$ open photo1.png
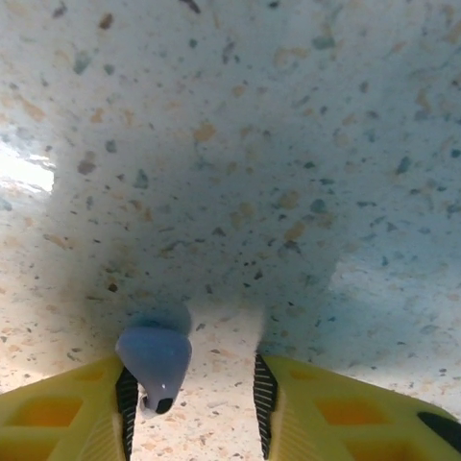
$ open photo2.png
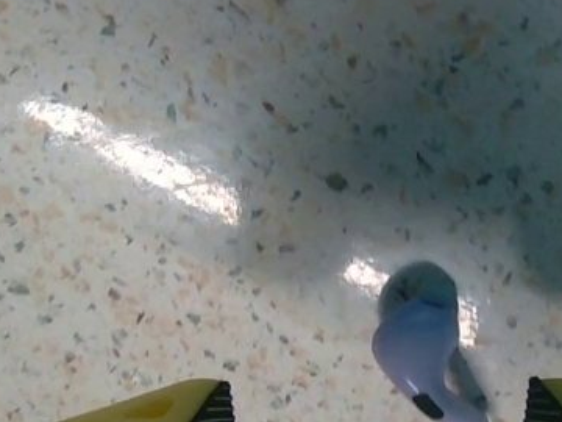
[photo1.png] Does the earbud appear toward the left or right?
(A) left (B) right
A
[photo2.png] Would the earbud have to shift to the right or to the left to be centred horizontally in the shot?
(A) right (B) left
B
